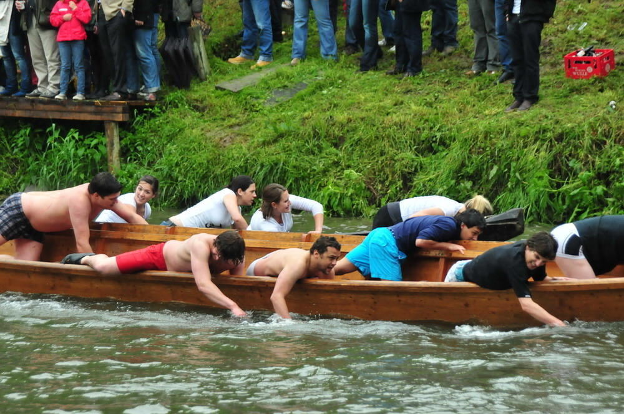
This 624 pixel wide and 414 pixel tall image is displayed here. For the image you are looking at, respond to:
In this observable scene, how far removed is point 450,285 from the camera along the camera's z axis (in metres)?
15.4

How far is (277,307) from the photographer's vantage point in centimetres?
1606

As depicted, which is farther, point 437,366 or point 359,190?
point 359,190

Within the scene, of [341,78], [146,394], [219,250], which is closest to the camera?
[146,394]

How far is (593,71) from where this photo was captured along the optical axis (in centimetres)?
2552

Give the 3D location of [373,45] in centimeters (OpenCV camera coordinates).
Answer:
(103, -271, 3016)

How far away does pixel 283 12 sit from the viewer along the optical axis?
3653cm

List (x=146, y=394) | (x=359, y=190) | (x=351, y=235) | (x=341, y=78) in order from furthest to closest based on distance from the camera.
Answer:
(x=341, y=78) > (x=359, y=190) > (x=351, y=235) > (x=146, y=394)

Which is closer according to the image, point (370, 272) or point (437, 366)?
point (437, 366)

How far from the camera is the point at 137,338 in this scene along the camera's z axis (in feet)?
51.1

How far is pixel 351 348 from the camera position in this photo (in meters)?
14.9

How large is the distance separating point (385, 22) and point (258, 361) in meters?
17.3

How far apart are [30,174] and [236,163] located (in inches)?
193

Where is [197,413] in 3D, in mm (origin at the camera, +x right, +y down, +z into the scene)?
(-771, 1388, 12070)

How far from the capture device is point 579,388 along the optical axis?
12758mm

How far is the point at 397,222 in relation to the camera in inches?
734

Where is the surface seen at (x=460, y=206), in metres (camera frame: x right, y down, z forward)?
(1.51, -0.01, 18.20)

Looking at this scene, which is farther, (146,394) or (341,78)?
(341,78)

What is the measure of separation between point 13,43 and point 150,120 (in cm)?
264

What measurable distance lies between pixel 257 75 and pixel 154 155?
3329 millimetres

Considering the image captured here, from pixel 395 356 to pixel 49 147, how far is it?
59.0 feet

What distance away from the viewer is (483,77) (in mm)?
28000

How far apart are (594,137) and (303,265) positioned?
785 cm
